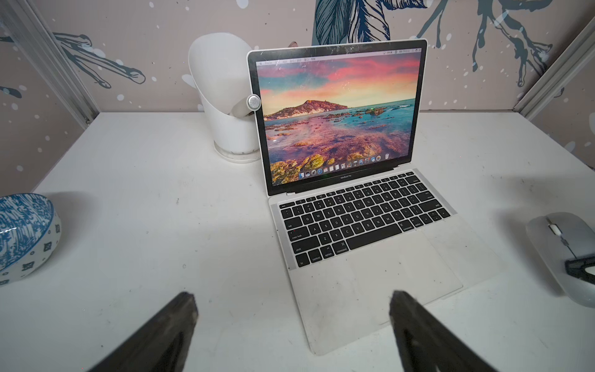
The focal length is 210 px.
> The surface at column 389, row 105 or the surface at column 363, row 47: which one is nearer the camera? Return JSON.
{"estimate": "surface at column 363, row 47"}
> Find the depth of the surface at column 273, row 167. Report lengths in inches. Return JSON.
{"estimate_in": 13.2}
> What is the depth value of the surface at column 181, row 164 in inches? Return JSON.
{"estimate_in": 15.9}
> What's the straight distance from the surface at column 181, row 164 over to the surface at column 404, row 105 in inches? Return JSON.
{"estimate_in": 16.5}
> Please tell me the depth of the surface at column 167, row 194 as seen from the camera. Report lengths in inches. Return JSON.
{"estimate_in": 14.1}
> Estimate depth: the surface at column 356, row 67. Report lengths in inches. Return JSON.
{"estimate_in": 12.3}
